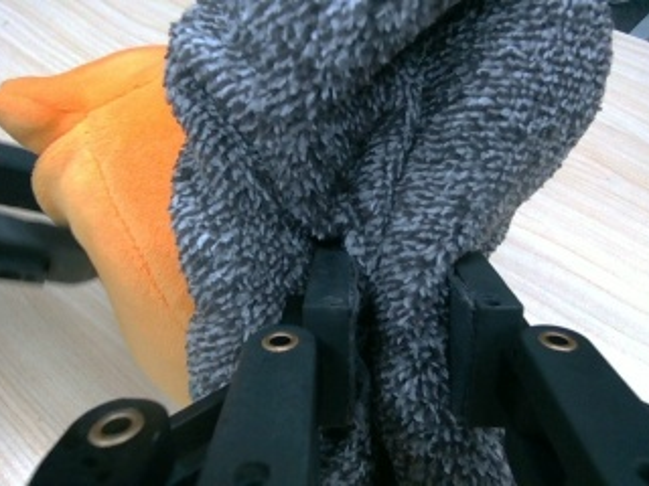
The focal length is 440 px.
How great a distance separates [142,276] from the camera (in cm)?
12.4

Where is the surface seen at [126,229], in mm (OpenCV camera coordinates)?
(-49, -3, 113)

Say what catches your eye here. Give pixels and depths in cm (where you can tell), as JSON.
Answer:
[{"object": "orange toy", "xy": [96, 152]}, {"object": "grey sock", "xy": [382, 130], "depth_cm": 8.4}]

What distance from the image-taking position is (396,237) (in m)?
0.082

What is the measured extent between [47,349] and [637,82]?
0.403 meters

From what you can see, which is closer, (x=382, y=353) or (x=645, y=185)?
(x=382, y=353)

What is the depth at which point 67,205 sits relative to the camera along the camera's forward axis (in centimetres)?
11.3

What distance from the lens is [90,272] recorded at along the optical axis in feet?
0.498

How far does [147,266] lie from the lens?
123 millimetres

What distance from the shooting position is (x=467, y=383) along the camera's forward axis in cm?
7.4

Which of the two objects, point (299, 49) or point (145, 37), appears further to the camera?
point (145, 37)

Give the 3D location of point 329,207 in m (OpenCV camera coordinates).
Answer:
(0.001, -0.007, 0.086)

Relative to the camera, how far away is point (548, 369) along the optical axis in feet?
0.194

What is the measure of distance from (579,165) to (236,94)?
25.3cm

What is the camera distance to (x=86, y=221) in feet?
0.380

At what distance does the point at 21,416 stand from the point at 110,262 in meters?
0.113

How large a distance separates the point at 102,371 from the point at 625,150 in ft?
1.043

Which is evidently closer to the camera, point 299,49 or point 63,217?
point 299,49
